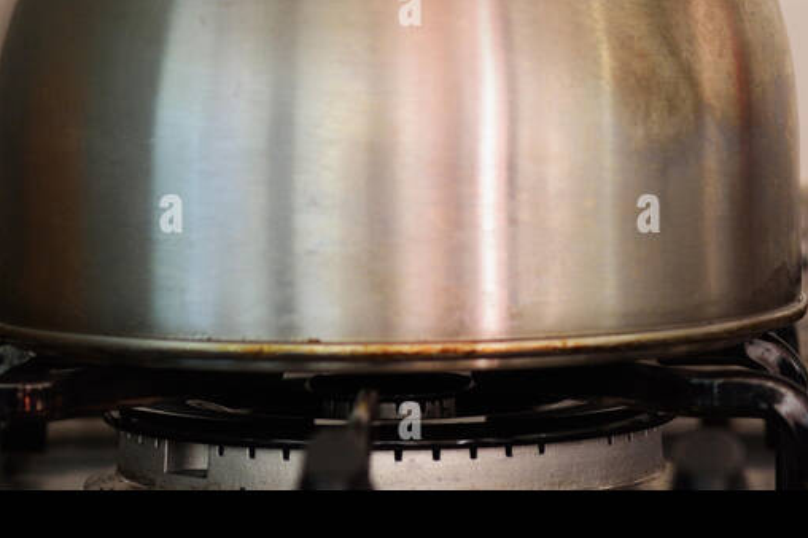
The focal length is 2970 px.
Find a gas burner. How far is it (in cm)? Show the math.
Pixel: (393, 446)
Edges: (120, 446), (662, 446)
Size in pixels = 662 - 120 = 542 px
Actual size ≈ 13.0 cm
Distance = focal length * actual size / size in pixels = 2970 * 13.0 / 542 = 71.2 cm
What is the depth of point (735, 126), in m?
0.71
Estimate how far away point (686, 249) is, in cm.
69.9
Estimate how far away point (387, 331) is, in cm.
67.1
